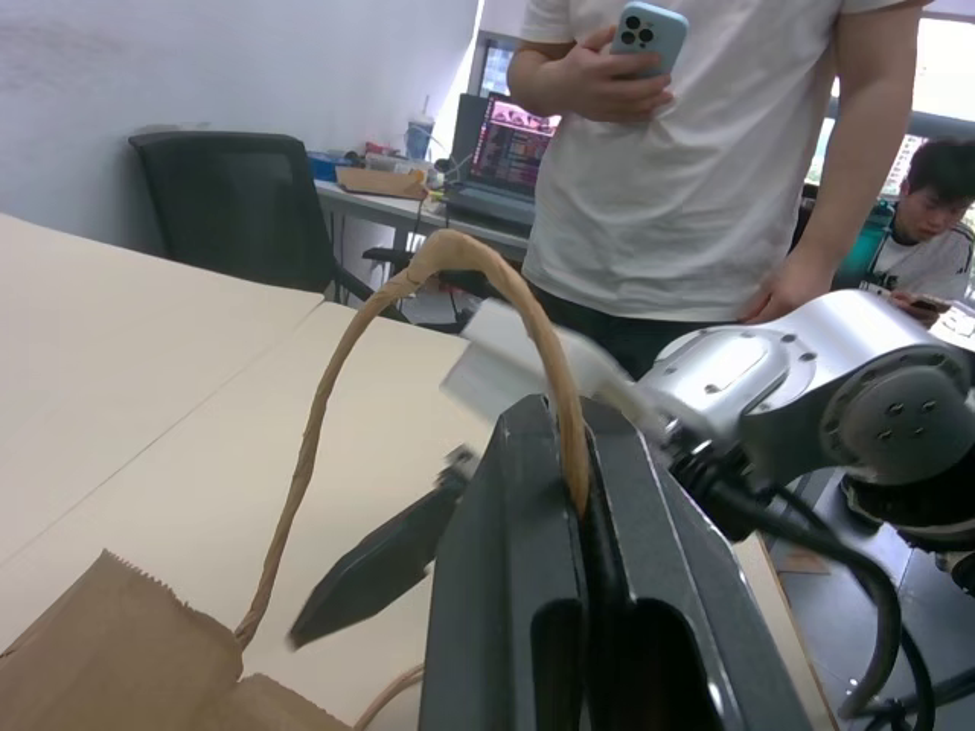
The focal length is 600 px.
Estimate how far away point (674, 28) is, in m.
0.64
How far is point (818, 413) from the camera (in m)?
0.22
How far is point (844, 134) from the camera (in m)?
0.76
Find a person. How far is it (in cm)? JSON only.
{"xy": [671, 166], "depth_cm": 80.8}
